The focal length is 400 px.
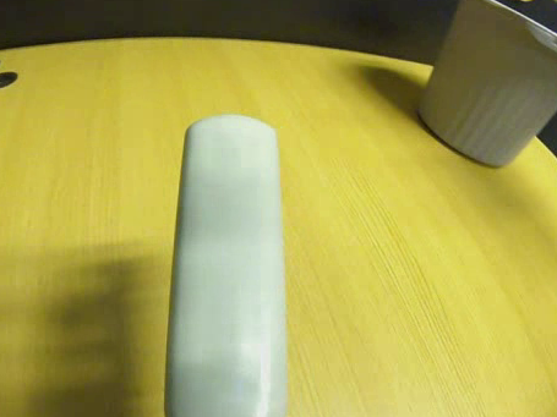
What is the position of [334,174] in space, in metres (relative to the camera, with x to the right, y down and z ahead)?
(0.059, -0.041, 0.407)

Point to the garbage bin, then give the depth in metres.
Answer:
(501, 92), 0.397 metres

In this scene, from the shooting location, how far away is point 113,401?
7.72 inches

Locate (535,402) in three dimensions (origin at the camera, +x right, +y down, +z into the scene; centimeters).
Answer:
(24.5, 18.7, 25.7)

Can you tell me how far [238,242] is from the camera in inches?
4.72

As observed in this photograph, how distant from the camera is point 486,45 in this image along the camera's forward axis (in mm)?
378

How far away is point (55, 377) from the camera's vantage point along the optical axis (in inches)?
7.69

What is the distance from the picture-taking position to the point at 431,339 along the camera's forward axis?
0.935ft

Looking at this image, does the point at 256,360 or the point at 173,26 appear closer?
the point at 256,360

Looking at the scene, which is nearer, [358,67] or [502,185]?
[502,185]

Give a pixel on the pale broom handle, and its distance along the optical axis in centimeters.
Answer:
(228, 285), 11.1 centimeters

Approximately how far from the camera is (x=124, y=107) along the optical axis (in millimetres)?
420

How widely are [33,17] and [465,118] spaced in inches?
25.81

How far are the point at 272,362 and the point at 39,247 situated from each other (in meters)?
0.24

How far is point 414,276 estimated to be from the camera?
1.079ft

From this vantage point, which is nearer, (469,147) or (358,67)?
(469,147)

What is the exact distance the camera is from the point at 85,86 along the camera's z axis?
443 mm

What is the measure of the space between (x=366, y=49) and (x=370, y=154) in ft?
1.26

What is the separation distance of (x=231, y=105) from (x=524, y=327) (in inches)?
16.92
